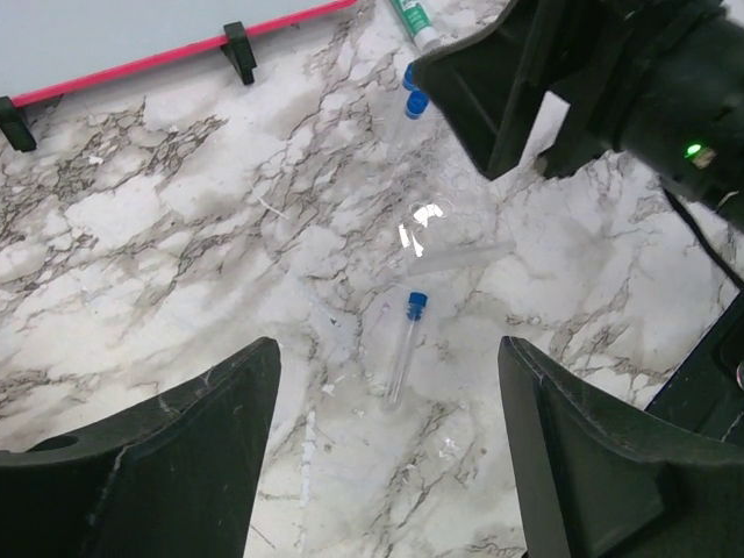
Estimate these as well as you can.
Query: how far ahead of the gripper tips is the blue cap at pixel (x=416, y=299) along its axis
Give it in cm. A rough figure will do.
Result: 15 cm
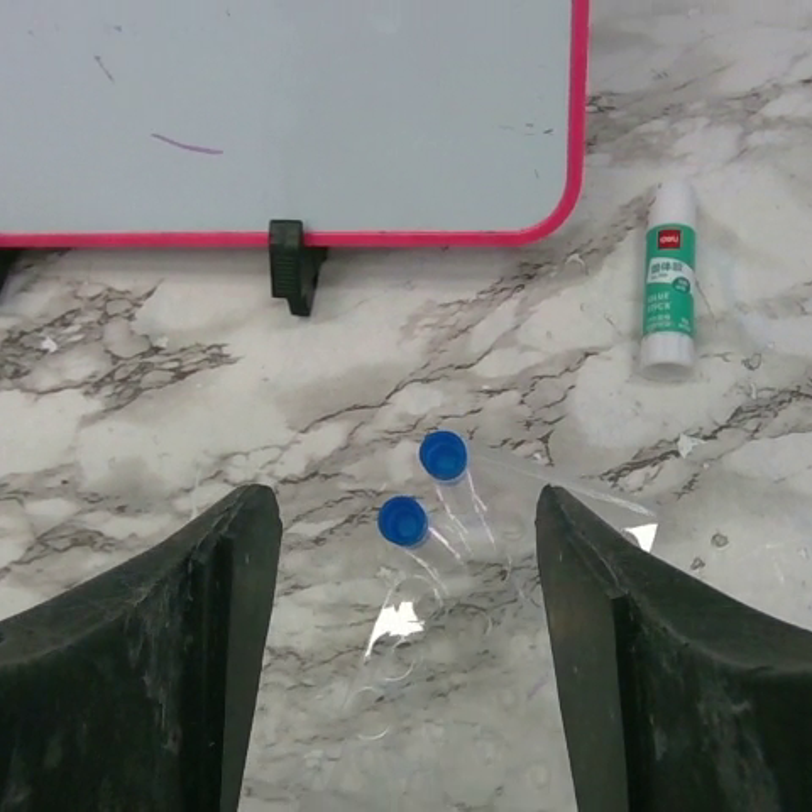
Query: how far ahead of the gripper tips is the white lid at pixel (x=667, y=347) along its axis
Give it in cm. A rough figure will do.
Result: 11 cm
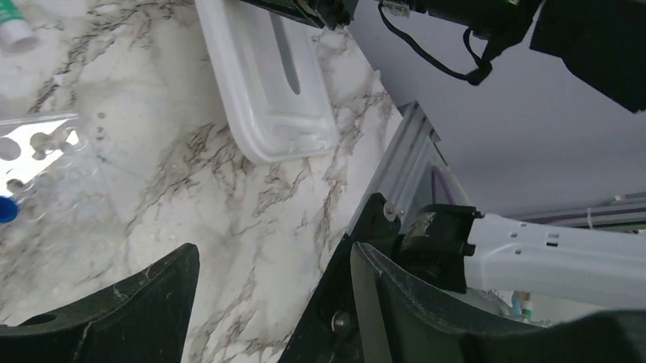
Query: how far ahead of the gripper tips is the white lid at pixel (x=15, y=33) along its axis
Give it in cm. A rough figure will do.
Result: 16 cm
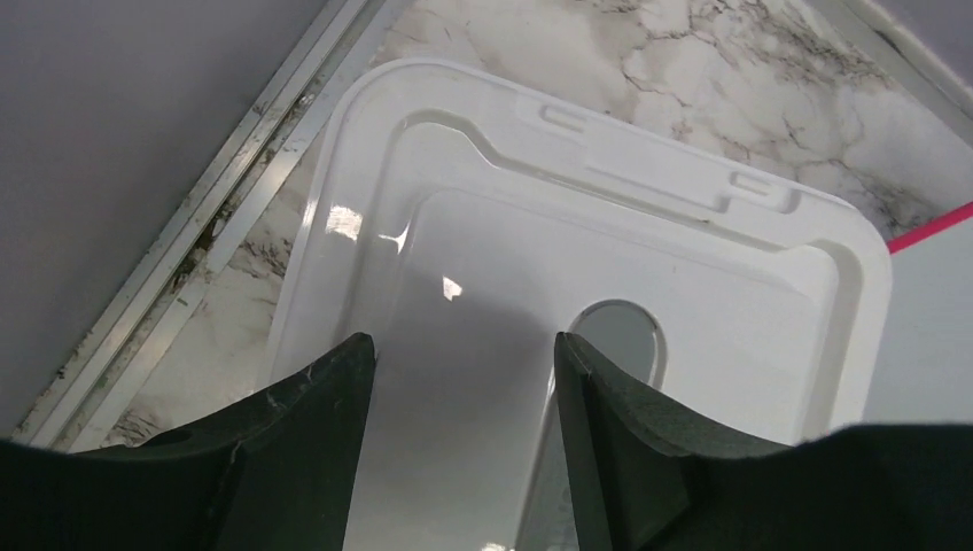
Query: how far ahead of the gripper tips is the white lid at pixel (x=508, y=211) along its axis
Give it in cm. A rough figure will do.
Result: 4 cm
